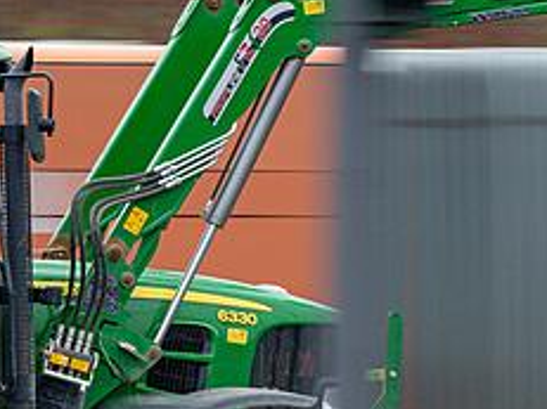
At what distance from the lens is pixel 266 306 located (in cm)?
2563

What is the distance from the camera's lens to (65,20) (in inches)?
1854

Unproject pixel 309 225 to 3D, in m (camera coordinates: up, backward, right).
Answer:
(-0.11, -31.28, 0.18)

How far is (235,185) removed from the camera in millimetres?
25284

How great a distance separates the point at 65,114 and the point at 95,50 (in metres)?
0.45

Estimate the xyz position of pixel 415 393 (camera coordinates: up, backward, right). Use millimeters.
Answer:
(-937, -30214, 702)

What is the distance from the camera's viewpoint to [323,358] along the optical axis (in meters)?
25.7

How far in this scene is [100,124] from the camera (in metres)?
31.1

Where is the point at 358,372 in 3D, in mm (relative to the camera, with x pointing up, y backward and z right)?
(-407, -14789, 206)

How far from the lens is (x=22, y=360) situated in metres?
23.8

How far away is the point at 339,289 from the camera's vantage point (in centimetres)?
1499

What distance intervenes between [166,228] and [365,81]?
33.6 feet

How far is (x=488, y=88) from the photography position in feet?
101

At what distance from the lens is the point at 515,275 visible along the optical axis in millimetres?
30399
